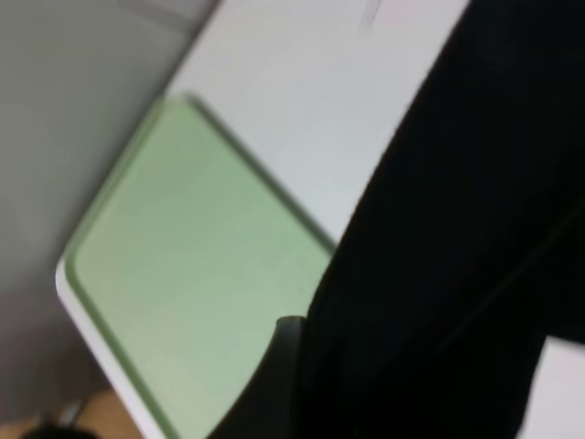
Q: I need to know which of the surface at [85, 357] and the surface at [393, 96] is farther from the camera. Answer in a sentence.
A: The surface at [85, 357] is farther.
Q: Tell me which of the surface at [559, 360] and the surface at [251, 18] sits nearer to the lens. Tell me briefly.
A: Should be the surface at [559, 360].
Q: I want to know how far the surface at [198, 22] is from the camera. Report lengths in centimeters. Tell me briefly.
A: Roughly 54.2 centimetres from the viewpoint.
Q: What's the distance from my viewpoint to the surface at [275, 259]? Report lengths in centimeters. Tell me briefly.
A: Around 47.5 centimetres.
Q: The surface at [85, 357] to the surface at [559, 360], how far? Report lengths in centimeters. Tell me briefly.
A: About 80.4 centimetres, straight-line.
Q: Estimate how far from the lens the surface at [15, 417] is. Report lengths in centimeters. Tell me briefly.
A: Maybe 96.8 centimetres.
